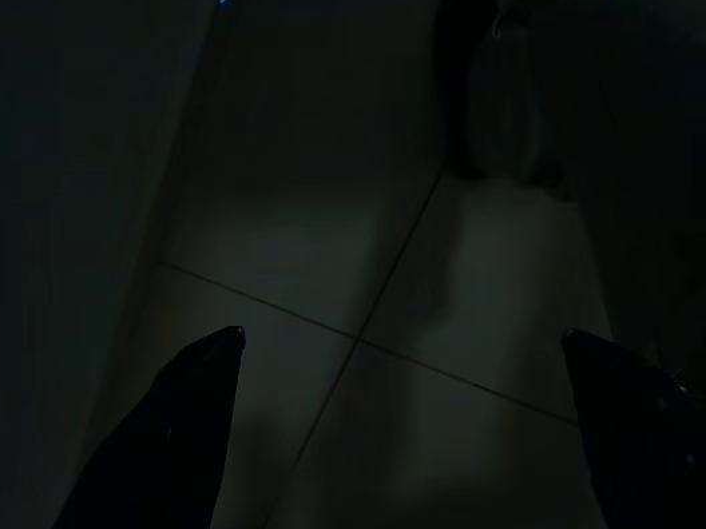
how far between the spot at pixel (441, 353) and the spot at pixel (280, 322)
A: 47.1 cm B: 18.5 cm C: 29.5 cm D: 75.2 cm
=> B: 18.5 cm
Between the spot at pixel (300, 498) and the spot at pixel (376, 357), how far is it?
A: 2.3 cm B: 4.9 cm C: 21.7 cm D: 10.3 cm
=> C: 21.7 cm
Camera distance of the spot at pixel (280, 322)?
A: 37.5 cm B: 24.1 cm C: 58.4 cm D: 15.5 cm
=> C: 58.4 cm
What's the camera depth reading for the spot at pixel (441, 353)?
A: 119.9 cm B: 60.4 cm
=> B: 60.4 cm
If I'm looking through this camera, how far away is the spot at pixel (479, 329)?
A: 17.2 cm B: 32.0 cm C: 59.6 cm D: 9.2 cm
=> C: 59.6 cm
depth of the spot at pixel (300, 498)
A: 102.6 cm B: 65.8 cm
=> B: 65.8 cm
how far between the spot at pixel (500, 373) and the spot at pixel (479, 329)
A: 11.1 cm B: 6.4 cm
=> B: 6.4 cm
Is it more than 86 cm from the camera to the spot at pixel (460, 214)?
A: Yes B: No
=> B: No
